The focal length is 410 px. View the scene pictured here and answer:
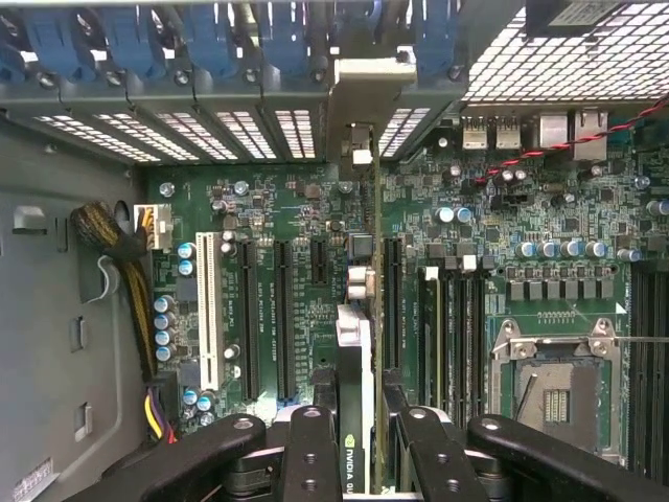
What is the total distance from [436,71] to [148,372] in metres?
0.210

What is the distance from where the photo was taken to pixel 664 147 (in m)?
0.230

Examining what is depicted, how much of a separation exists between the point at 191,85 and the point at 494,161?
172 millimetres

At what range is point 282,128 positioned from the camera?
160 mm

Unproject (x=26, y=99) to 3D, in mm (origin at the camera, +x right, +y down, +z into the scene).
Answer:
(-92, -47, 121)

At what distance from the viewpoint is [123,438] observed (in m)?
0.209

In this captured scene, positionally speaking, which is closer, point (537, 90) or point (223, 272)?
point (537, 90)

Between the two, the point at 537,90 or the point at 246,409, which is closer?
the point at 537,90

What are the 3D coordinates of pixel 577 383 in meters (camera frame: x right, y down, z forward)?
(0.141, 0.073, 0.235)

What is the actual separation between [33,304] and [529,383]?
0.233 meters

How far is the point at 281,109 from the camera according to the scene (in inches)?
5.34

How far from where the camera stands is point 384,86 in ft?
0.389

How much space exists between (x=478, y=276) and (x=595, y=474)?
0.501ft

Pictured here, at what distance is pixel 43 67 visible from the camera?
4.61 inches

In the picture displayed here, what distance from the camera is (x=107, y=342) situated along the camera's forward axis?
0.197 metres

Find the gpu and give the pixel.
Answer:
(355, 345)

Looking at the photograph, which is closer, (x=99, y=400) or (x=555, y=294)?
(x=99, y=400)

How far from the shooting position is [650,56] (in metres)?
0.146

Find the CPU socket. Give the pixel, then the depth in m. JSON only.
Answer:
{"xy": [554, 387], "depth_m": 0.235}
